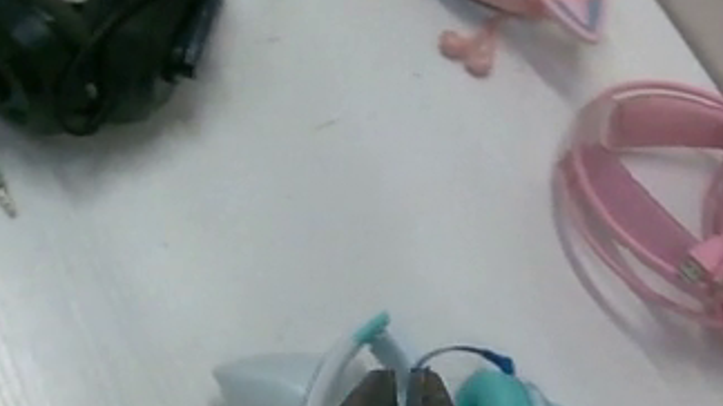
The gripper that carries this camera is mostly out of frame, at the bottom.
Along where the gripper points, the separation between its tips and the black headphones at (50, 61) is 9.6 inches.
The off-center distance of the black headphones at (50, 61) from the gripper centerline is 6.7 inches left.
